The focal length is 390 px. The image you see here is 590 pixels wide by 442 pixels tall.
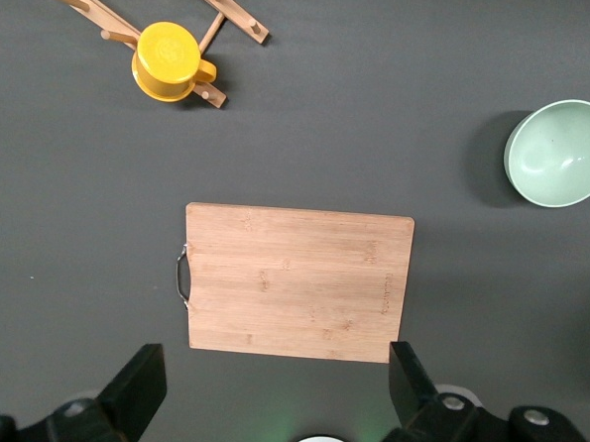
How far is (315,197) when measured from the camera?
1.830ft

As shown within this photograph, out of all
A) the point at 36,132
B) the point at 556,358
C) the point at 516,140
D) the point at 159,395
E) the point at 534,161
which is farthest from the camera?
the point at 556,358

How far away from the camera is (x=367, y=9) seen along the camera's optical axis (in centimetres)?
49.4

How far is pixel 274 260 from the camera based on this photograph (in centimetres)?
57.3

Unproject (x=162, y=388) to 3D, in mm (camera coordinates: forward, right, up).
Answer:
(148, -51, -65)

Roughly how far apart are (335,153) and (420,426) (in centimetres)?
47.3

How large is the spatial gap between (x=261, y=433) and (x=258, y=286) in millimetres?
276

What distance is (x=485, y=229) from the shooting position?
556 millimetres

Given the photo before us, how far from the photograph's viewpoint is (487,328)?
0.59 m

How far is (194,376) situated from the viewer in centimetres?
63.9

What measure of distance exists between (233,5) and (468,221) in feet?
1.42

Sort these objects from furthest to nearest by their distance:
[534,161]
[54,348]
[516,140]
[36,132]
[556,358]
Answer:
1. [54,348]
2. [556,358]
3. [36,132]
4. [534,161]
5. [516,140]

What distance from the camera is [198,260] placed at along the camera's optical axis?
580 mm

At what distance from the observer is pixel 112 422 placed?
111 millimetres

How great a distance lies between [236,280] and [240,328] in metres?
0.08

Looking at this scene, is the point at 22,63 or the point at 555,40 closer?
the point at 555,40

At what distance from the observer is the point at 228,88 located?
1.731ft

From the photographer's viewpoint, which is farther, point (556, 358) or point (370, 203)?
point (556, 358)

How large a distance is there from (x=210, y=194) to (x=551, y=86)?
0.49m

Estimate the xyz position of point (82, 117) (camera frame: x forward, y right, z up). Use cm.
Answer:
(54.7, -30.1, 14.7)

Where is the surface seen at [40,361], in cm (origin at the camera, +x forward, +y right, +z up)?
(64.8, -42.9, -23.6)

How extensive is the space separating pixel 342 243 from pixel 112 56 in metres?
0.41

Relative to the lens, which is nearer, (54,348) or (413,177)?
(413,177)
